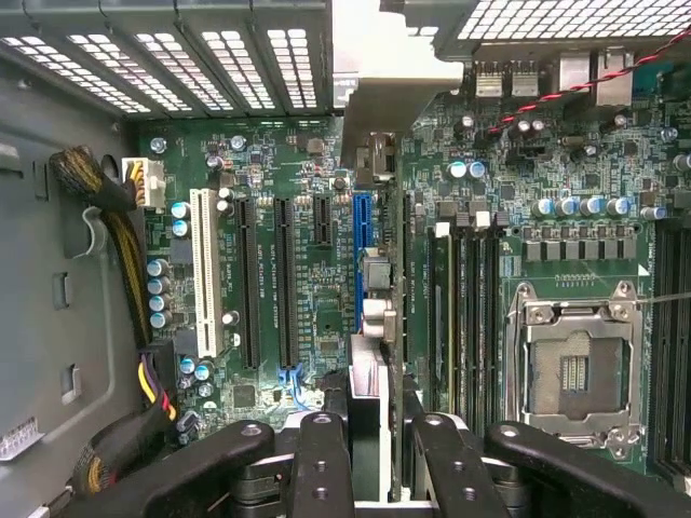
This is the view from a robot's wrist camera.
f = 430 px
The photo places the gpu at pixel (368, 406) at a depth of 12 cm.
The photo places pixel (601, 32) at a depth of 18 cm.
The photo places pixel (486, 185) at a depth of 23 cm.
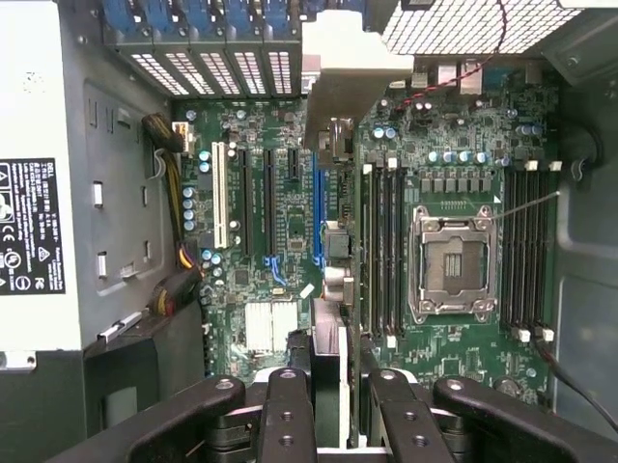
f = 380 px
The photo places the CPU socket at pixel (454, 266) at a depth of 33 cm.
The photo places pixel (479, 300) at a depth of 33 cm.
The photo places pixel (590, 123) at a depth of 29 cm.
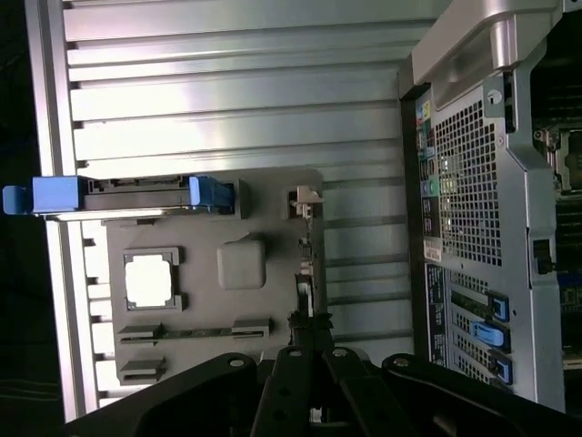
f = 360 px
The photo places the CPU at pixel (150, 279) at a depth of 34 cm.
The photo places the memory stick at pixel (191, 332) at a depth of 35 cm.
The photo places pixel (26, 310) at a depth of 123 cm.
